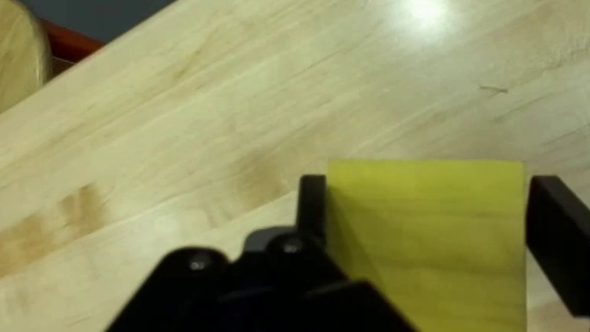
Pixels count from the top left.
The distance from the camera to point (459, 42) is 239 millimeters.
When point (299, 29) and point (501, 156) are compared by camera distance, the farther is point (299, 29).
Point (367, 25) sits 260 millimeters from the camera.
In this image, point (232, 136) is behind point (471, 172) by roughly 142 millimeters.
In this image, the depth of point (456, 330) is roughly 139 millimeters.
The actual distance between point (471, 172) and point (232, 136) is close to 162 millimeters.
